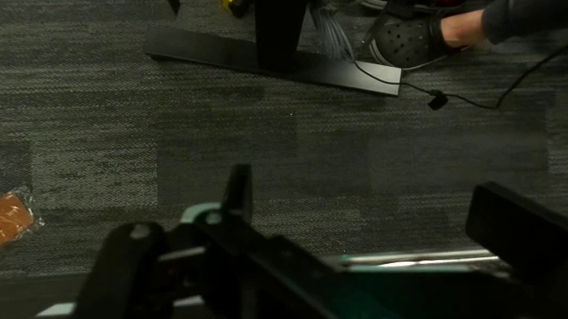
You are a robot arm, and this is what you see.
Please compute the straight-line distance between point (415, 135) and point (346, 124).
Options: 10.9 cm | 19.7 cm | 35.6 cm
19.7 cm
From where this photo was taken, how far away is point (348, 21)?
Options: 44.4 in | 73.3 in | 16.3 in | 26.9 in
44.4 in
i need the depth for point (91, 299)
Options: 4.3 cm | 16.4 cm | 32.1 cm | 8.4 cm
8.4 cm
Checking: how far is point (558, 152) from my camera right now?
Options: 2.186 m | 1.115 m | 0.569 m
1.115 m
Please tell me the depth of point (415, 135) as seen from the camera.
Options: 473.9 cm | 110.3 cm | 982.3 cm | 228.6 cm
110.3 cm
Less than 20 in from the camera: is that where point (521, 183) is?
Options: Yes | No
No
